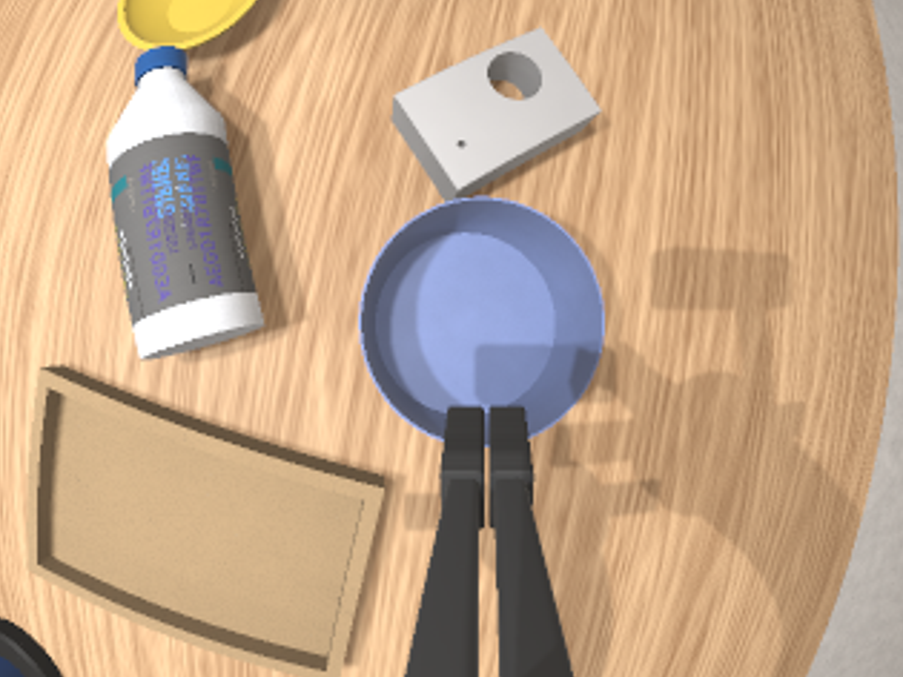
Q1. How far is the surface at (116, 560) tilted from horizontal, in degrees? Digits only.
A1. 0

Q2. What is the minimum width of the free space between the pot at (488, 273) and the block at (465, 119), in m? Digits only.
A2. 0.009

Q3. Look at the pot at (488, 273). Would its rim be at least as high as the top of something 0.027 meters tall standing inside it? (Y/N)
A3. Y

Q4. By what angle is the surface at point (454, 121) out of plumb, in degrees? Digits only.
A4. 90

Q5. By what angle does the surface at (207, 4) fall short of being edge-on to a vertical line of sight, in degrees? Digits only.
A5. 89

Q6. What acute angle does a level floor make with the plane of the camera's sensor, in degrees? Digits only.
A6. 8

